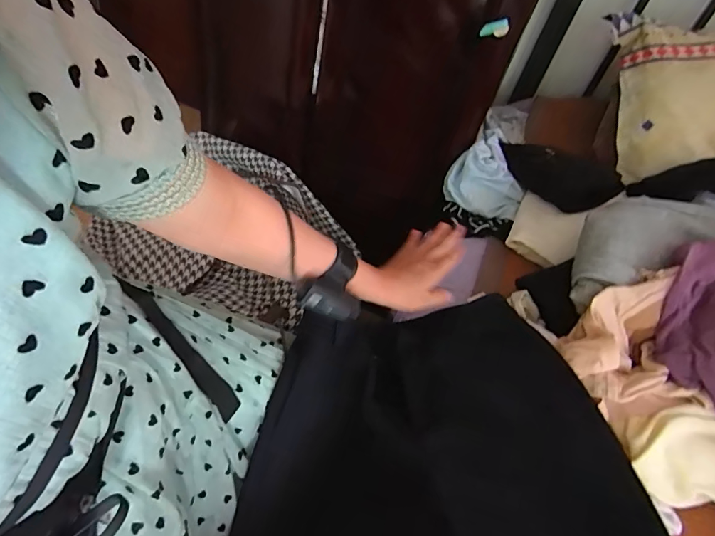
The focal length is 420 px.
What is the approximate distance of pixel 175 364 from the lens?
1.418ft

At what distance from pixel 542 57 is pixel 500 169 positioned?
3.150ft

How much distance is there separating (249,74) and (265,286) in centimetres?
77.9

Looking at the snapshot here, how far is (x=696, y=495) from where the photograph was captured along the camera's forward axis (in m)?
0.517

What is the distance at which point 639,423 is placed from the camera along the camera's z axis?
0.538m

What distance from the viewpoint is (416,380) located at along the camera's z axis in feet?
1.990

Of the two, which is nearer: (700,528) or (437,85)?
(700,528)

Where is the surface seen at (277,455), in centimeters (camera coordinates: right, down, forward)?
(-10.4, 23.5, 53.9)

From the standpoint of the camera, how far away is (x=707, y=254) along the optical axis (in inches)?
24.60

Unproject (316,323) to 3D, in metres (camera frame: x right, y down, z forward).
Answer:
(-0.059, 0.075, 0.579)

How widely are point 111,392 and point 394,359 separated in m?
0.395

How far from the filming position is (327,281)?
0.483 m

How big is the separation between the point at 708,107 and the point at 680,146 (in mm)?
86

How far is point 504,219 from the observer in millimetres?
857

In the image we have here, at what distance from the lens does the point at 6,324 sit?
0.188 meters

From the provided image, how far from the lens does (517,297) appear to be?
66.5 centimetres

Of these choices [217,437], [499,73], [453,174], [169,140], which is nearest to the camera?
[169,140]

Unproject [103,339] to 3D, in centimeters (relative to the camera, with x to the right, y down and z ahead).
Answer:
(-20.9, 5.8, 33.2)

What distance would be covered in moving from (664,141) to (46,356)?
3.425 feet

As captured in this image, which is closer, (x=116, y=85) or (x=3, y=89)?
(x=3, y=89)

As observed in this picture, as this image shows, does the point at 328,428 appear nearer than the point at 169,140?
No

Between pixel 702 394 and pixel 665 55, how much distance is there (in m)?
0.723

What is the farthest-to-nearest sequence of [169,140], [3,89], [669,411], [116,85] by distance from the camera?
[669,411], [169,140], [116,85], [3,89]
